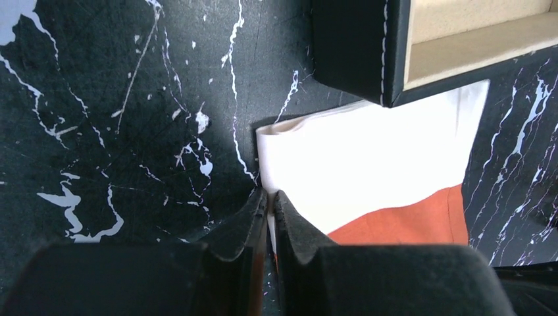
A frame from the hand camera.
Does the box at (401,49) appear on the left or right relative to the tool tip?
That's right.
